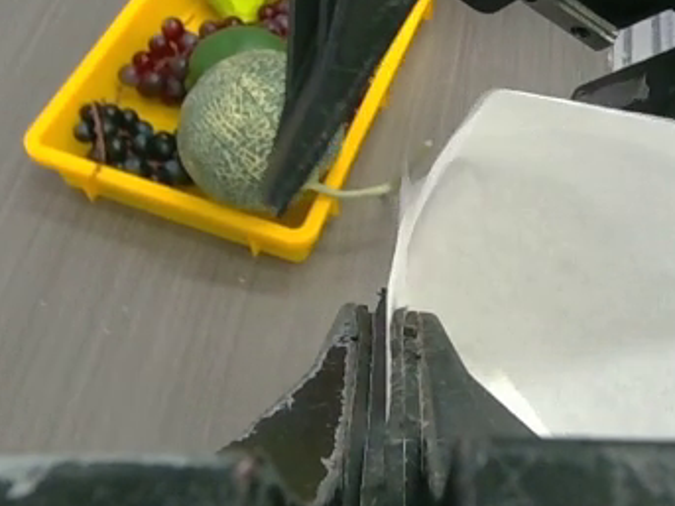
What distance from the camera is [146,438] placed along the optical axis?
22.34 inches

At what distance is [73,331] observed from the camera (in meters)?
0.610

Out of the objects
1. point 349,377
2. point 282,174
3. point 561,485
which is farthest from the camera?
point 282,174

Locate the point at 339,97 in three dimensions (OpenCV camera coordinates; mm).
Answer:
(1, -35, 171)

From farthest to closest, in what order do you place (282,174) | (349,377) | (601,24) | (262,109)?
(262,109) → (601,24) → (282,174) → (349,377)

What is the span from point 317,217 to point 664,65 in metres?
0.412

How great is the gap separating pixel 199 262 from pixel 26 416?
0.167 meters

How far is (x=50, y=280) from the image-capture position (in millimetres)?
632

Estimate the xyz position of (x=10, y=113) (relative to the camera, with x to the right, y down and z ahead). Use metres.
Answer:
(-0.292, -0.126, 0.716)

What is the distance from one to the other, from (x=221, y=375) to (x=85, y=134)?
22.8 cm

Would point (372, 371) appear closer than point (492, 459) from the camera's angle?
No

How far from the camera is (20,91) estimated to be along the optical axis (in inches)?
28.71

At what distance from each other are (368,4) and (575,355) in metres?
0.085

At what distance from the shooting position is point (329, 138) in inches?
7.08

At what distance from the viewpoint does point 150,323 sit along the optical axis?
612 mm

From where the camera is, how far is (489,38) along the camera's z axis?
758 millimetres

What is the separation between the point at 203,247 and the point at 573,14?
0.471 m

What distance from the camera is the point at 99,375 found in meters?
0.592

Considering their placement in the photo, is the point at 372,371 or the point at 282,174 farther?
the point at 282,174

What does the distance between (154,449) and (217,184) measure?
19.3 centimetres

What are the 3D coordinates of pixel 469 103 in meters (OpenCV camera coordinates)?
(0.125, -0.141, 0.716)

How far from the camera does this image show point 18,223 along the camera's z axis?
2.161ft
